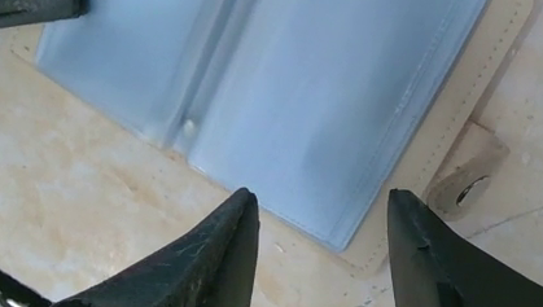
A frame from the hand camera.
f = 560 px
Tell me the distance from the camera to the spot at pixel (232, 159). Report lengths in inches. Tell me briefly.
Approximately 7.7 inches.
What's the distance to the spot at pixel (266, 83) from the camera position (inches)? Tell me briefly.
The depth is 7.1 inches.
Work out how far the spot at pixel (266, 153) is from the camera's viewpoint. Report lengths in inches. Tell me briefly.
Roughly 7.4 inches.
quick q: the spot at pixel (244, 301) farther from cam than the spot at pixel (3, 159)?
no
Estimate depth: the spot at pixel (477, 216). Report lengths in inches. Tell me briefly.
Around 6.7 inches.
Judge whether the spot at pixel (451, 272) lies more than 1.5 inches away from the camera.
yes
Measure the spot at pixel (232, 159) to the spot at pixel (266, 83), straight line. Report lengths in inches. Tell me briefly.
Around 1.2 inches, point to point.
